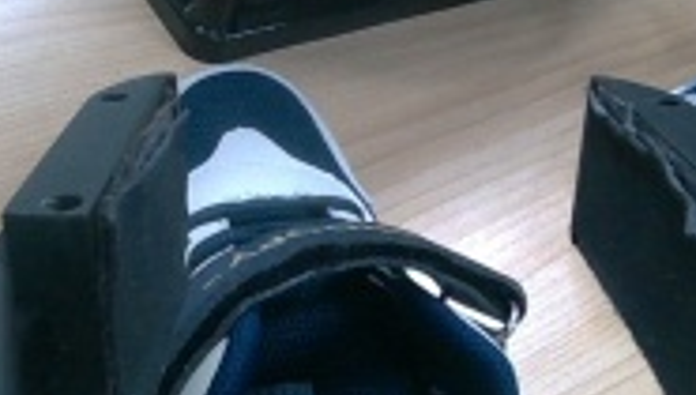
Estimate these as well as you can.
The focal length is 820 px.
Prompt: The spot at x=562, y=299 nearer to the lens than the spot at x=58, y=389?
Response: no

Prompt: How far into the scene is the spot at x=378, y=31, counting from the camera, in cm? A rough figure will do. Answer in a sentence.
Response: From where the picture was taken, the spot at x=378, y=31 is about 35 cm away.

Prompt: Of the spot at x=43, y=291 and the spot at x=201, y=16, which one is farther from the camera? Answer in a sentence.
Response: Ranking the spot at x=201, y=16 and the spot at x=43, y=291 by depth, the farther comes out as the spot at x=201, y=16.

Prompt: Distance of the spot at x=573, y=31 from the lens, in cm? A rough figure will do. Answer in a sentence.
Response: The range from the camera to the spot at x=573, y=31 is 40 cm.

